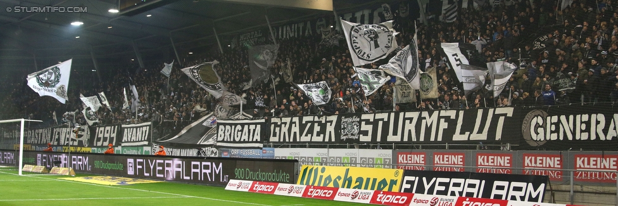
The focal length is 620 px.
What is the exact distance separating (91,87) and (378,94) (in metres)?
35.4

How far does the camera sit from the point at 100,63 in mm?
53656

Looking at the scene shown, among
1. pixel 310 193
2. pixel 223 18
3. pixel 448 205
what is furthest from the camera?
pixel 223 18

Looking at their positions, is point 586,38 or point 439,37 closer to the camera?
point 586,38

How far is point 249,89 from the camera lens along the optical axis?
111 feet

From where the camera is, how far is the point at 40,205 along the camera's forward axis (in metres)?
14.5

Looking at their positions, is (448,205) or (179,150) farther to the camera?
(179,150)

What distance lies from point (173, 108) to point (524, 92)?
22918 millimetres

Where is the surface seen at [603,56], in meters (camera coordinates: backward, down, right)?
(-18.16, -1.35, 8.59)

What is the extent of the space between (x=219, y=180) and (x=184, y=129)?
8.48 meters

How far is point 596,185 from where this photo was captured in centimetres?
1438

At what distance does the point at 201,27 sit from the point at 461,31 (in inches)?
788

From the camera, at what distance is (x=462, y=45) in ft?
74.2

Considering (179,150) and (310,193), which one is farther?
(179,150)

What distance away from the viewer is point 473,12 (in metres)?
24.9

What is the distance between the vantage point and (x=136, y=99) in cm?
3688

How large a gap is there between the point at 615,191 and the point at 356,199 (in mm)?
6357

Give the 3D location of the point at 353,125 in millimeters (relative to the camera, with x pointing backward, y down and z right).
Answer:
(-21531, 765, 1520)

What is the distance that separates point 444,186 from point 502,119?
2761mm

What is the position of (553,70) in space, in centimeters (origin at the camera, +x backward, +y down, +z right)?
(-1925, -102, 754)

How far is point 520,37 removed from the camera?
2156cm

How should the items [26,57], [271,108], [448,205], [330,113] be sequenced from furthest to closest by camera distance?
[26,57], [271,108], [330,113], [448,205]

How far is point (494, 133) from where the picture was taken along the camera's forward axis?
17.3 metres
